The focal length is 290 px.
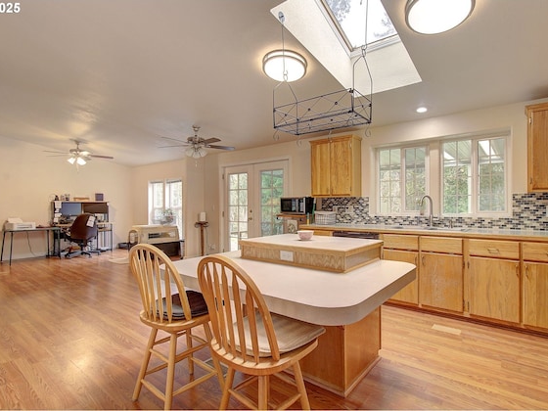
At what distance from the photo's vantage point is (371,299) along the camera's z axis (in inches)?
48.8

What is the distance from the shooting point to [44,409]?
1.75 meters

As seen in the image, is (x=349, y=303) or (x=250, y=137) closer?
(x=349, y=303)

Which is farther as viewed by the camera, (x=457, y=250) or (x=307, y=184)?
(x=307, y=184)

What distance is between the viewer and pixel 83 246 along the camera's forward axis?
22.0 feet

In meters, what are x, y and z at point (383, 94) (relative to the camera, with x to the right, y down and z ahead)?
(1.11, -1.13, 2.94)

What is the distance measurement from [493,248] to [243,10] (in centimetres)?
290

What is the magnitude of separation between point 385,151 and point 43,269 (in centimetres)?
611

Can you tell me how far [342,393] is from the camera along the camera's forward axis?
1.73 metres

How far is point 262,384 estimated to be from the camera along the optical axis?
1.24m

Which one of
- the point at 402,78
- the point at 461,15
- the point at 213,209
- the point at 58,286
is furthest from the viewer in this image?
the point at 213,209

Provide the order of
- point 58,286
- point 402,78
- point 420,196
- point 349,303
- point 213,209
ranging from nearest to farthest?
point 349,303 < point 402,78 < point 420,196 < point 58,286 < point 213,209

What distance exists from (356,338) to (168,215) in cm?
595

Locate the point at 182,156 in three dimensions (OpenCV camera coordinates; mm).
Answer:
(-1982, -1076, 6536)

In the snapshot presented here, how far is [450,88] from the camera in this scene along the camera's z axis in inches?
107

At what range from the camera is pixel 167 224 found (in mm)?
6915

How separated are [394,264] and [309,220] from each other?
2.49m

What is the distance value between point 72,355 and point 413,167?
3948 mm

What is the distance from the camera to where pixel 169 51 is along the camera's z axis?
2.67 metres

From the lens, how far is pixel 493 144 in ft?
10.4

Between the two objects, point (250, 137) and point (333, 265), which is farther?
point (250, 137)

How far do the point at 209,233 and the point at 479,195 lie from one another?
190 inches

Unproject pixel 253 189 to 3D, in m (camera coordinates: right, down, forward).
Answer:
(-0.36, -0.30, 5.47)
